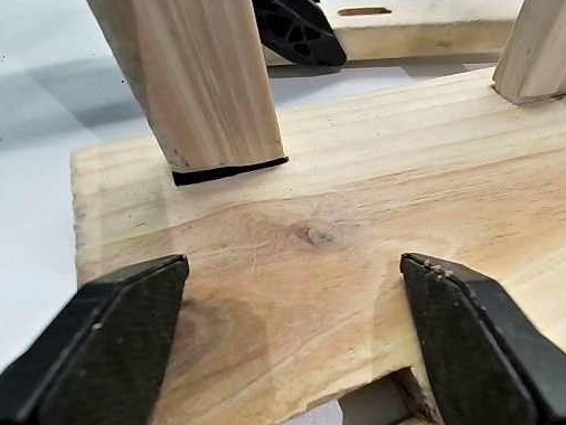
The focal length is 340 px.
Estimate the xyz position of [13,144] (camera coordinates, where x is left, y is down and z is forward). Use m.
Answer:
(0.135, -0.034, 0.173)

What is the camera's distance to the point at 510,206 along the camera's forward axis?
12.2 centimetres

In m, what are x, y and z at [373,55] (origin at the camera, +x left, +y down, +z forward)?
(-0.056, -0.097, 0.222)

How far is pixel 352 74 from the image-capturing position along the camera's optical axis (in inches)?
8.73

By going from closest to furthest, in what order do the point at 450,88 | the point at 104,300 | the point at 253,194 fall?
the point at 104,300 < the point at 253,194 < the point at 450,88

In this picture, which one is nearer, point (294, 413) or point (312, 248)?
point (294, 413)

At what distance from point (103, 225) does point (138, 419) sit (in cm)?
6.9

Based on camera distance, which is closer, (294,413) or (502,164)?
(294,413)

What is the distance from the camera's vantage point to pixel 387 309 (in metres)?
0.095

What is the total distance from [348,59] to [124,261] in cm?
18.4

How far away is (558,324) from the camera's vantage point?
9.5 centimetres

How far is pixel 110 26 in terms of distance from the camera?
9.7 cm

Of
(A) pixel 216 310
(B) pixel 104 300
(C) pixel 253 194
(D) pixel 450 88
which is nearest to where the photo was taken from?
(B) pixel 104 300

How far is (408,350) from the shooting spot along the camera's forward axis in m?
0.087

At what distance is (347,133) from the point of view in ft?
0.488

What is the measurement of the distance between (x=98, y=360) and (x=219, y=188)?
7.7cm

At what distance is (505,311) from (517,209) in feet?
0.245

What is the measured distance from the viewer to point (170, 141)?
121 millimetres

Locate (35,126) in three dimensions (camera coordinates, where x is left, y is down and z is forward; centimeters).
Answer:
(13.1, -4.5, 18.3)

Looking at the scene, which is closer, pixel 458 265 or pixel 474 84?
pixel 458 265

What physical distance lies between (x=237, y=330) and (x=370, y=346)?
1.43 inches

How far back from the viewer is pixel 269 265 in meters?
0.105
